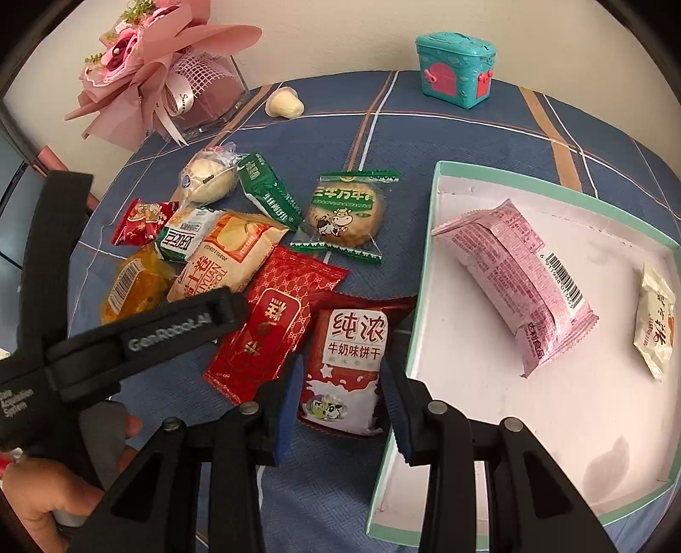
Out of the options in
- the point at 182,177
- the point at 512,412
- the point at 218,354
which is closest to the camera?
the point at 512,412

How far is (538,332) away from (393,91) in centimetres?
32.8

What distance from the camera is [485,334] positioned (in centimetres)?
13.9

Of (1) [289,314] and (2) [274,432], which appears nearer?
(2) [274,432]

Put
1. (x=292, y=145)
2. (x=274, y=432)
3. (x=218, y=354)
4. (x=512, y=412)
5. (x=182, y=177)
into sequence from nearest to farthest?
(x=274, y=432)
(x=512, y=412)
(x=218, y=354)
(x=182, y=177)
(x=292, y=145)

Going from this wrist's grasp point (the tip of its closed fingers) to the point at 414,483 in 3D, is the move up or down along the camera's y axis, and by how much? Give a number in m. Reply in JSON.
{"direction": "down", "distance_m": 0.074}

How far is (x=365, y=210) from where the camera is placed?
0.565 ft

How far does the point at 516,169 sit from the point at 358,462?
26.2cm

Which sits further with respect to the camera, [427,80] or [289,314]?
[427,80]

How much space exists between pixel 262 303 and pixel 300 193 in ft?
0.359

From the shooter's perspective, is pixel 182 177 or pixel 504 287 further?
pixel 182 177

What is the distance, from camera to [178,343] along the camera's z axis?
0.272 ft

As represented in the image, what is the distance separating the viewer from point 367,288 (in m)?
0.171

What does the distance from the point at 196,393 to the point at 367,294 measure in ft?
0.491

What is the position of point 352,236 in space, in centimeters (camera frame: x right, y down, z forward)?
(0.8, -3.7, 17.2)

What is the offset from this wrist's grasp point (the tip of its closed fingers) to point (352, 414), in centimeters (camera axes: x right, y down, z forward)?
(0.5, 2.5, -0.8)

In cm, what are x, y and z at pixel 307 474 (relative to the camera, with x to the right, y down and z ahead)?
(-2.0, 11.2, 13.1)

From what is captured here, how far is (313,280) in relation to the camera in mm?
170

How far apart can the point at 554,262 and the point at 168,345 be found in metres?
0.185

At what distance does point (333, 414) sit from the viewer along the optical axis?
123 millimetres

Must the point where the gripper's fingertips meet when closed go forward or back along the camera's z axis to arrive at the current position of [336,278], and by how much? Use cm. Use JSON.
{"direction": "forward", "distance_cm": 4.2}

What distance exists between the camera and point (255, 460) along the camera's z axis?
63mm

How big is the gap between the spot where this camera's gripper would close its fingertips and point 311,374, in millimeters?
18

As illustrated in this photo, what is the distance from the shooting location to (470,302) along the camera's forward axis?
0.488 ft

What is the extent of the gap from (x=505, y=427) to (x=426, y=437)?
27 mm

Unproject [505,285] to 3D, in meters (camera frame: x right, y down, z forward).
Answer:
(0.088, -0.004, 0.119)

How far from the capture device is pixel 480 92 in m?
0.209
